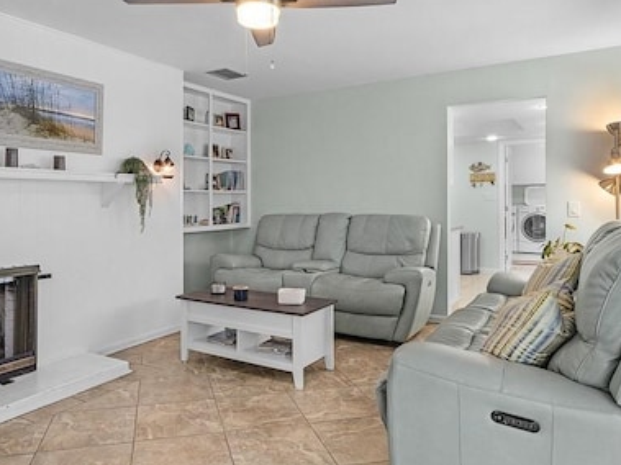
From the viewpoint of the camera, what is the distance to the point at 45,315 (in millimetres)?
3616

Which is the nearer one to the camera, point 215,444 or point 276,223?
point 215,444

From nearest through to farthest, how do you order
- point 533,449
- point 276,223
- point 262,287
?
1. point 533,449
2. point 262,287
3. point 276,223

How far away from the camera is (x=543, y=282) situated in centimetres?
304

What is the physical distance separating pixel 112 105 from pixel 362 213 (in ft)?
9.15

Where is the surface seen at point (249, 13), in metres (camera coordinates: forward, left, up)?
(2.33, 0.29, 1.04)

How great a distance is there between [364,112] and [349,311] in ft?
7.31

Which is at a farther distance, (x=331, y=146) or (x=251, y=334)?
(x=331, y=146)

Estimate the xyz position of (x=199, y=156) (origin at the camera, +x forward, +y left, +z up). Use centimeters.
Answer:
(546, 123, 84)

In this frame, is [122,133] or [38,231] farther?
[122,133]

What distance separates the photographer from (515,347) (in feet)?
6.69

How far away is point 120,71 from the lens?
4.12 meters

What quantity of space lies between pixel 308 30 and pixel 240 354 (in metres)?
2.40

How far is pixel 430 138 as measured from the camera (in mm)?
5158

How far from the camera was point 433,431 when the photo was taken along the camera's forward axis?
1936 millimetres

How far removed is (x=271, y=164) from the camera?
6093 mm

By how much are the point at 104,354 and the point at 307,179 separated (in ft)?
9.54

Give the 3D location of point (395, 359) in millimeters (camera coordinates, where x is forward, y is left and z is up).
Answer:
(2017, -318, -479)

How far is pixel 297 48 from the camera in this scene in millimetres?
4107

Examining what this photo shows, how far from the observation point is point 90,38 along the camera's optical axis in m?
3.75

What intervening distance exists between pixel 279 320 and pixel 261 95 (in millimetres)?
3313

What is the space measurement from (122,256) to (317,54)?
2.40 metres

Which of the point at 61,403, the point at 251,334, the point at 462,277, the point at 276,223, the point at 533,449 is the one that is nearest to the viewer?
the point at 533,449
